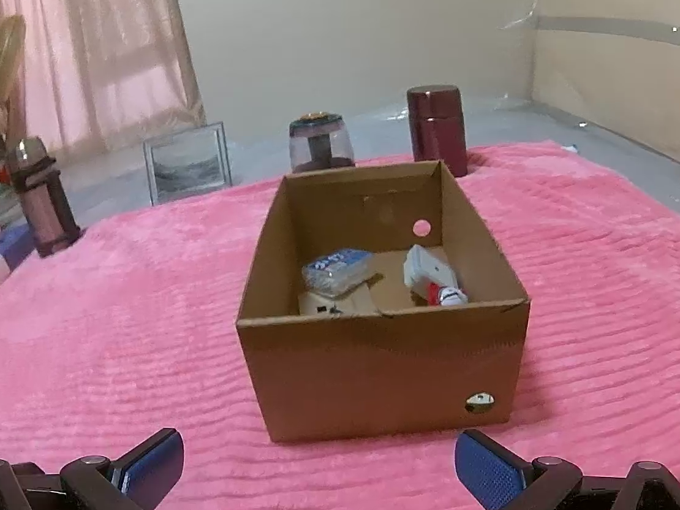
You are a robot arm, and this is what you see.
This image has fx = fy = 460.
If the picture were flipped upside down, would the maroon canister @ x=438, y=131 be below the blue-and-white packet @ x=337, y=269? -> Yes
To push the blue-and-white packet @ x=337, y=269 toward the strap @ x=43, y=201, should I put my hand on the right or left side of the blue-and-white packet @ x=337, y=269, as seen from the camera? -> Right
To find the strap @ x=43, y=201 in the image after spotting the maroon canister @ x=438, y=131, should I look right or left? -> Left
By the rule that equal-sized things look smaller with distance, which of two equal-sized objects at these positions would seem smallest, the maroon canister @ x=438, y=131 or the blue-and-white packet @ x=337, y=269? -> The maroon canister
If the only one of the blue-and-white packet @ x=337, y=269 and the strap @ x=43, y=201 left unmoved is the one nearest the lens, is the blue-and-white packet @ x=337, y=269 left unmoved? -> Yes
